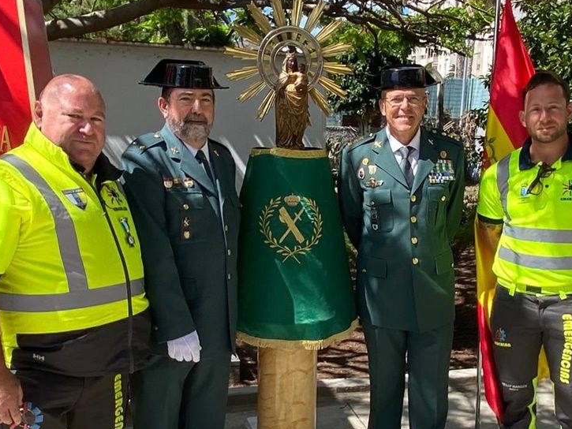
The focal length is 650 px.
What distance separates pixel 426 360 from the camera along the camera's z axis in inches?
118

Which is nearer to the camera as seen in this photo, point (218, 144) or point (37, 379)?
point (37, 379)

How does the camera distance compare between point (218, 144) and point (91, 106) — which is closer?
point (91, 106)

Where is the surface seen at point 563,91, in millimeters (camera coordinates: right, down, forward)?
(1209, -538, 2768)

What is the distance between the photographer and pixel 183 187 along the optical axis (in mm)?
2640

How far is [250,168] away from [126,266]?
31.7 inches

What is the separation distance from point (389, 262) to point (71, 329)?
141 cm

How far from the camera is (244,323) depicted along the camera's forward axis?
9.59 ft

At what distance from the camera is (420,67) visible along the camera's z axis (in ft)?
9.59

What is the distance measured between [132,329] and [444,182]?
1.52 metres

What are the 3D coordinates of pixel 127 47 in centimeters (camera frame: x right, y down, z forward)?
(-157, -166, 665)

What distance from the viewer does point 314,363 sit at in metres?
3.04

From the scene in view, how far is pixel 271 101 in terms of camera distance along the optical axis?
2946mm

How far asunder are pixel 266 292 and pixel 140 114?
14.5 ft

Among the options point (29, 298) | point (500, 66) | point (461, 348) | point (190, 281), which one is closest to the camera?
point (29, 298)

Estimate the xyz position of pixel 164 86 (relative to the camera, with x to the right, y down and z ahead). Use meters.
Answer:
(-0.48, -0.51, 2.66)

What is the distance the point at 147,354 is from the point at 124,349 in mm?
126

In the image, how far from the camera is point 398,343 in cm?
301

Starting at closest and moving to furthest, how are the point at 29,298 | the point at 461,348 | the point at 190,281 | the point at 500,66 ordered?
the point at 29,298 < the point at 190,281 < the point at 500,66 < the point at 461,348

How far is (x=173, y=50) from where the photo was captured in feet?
22.2

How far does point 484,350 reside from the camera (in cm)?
339

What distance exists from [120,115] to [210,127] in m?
4.24

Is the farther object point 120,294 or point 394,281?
point 394,281
